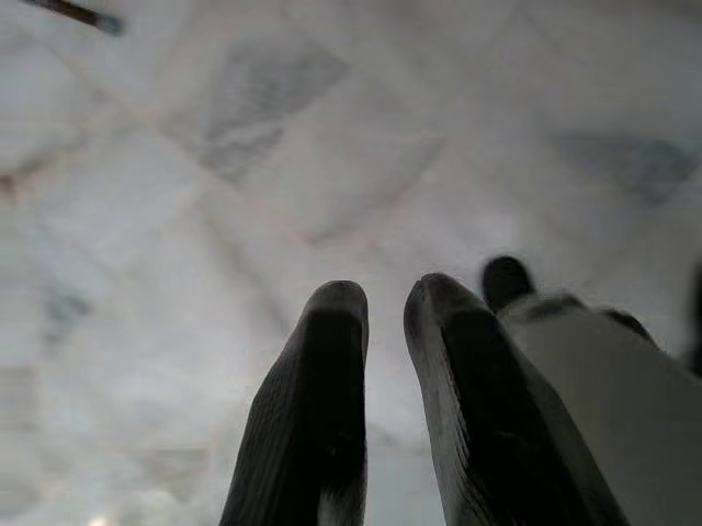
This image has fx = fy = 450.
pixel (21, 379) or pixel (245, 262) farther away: Pixel (21, 379).
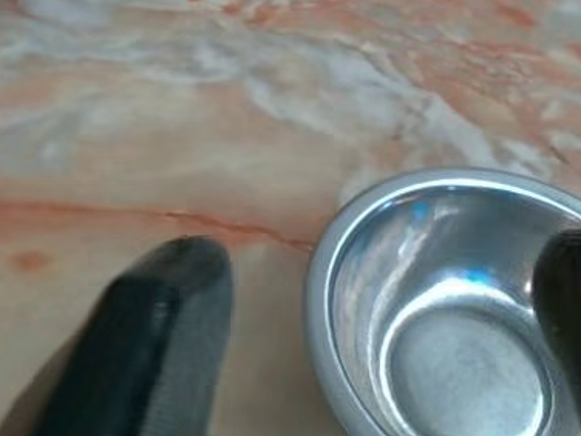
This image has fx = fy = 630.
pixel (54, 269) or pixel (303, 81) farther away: Pixel (303, 81).
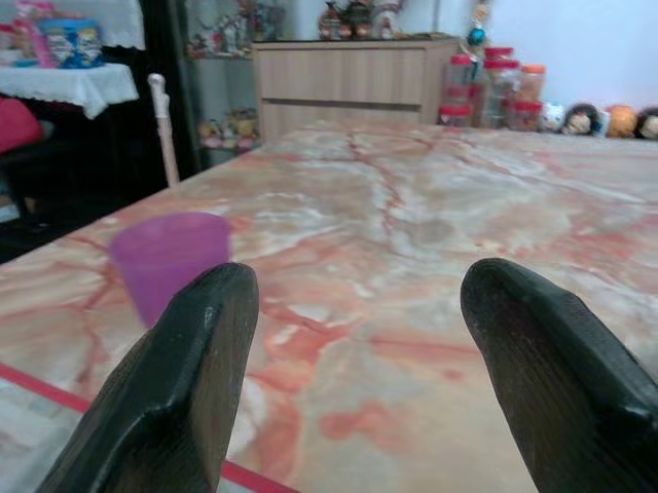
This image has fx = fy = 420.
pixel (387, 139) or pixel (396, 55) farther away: Pixel (396, 55).
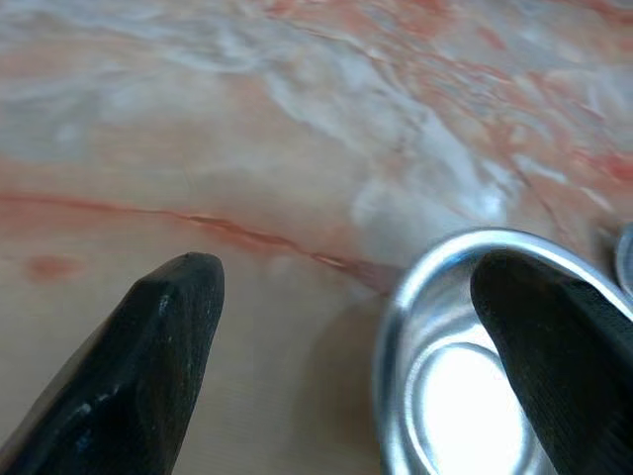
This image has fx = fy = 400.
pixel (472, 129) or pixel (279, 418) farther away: Pixel (472, 129).
